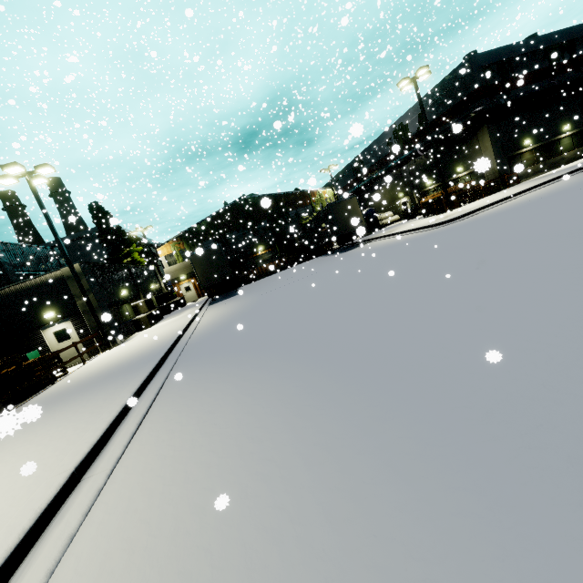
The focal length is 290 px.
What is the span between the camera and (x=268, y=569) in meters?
1.97

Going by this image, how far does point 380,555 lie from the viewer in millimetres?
1813

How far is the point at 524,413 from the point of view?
2453 mm

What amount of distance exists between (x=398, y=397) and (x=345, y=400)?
2.10 ft

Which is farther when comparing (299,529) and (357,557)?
(299,529)

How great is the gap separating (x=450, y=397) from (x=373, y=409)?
780 mm

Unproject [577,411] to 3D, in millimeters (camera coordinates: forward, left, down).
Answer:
(2285, -2239, 939)

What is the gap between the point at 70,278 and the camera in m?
15.6

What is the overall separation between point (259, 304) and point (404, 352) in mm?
10121

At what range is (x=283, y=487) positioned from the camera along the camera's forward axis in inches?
102

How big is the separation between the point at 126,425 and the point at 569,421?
5979 mm

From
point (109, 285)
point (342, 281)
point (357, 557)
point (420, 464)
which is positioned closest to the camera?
point (357, 557)

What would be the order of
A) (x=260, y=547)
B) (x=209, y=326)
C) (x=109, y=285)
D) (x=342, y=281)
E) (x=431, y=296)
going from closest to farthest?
1. (x=260, y=547)
2. (x=431, y=296)
3. (x=342, y=281)
4. (x=209, y=326)
5. (x=109, y=285)

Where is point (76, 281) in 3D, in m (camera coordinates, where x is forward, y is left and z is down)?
(15.35, 11.35, -0.55)

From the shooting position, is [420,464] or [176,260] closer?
[420,464]

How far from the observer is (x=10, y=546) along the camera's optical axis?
9.02ft

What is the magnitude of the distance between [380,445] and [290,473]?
88cm

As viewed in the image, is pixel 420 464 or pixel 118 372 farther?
pixel 118 372

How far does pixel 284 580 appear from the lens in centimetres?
187

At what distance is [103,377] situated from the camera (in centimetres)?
912

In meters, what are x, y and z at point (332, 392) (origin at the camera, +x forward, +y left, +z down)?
(3.88, -0.54, 1.34)

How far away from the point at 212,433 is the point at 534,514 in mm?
3412

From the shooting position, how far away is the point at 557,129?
2586 cm
